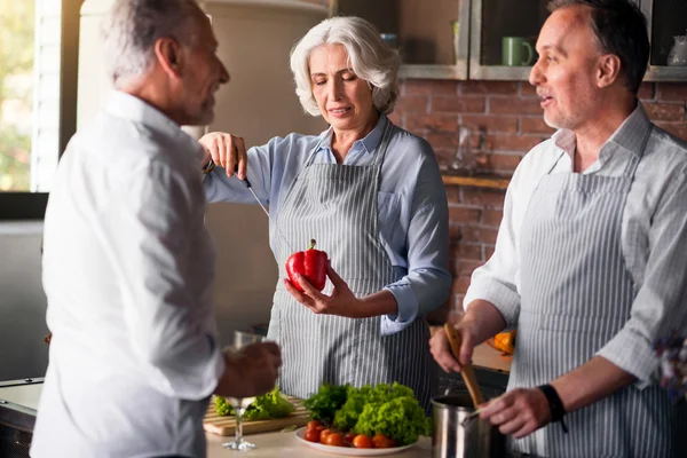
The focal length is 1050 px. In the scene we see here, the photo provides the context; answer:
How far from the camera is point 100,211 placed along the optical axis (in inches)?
63.7

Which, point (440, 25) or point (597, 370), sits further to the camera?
point (440, 25)

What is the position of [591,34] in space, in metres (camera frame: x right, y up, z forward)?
(0.53, 0.42, 2.25)

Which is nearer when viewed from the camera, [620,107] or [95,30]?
[620,107]

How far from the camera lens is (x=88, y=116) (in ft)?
14.0

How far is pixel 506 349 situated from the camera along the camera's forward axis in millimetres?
4066

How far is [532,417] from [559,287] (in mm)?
364

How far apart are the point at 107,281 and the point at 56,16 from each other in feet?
9.84

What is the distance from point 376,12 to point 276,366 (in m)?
3.20

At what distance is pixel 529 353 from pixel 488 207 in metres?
2.33

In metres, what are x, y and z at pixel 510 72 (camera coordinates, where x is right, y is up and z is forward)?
(0.67, 0.63, 4.20)

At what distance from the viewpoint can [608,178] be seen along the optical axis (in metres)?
2.24

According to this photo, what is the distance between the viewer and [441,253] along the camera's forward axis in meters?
2.80

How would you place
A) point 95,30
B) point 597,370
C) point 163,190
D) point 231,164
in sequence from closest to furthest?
point 163,190, point 597,370, point 231,164, point 95,30

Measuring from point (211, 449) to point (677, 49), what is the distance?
2.48 meters

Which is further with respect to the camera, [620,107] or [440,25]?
[440,25]

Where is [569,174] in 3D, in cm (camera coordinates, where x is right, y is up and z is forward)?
(50, 12, 231)

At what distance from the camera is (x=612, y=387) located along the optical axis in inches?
83.0

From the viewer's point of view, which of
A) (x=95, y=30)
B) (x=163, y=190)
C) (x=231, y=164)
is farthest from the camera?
(x=95, y=30)

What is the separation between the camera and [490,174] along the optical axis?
4.58m

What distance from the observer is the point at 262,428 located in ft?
7.66

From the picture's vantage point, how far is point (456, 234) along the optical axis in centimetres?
473

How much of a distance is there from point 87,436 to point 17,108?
9.55ft
